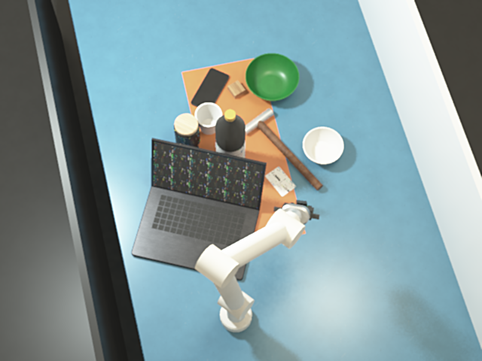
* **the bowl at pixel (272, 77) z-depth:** 3.07 m
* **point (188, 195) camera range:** 2.89 m
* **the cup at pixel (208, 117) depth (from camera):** 3.00 m
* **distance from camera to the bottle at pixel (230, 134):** 2.71 m
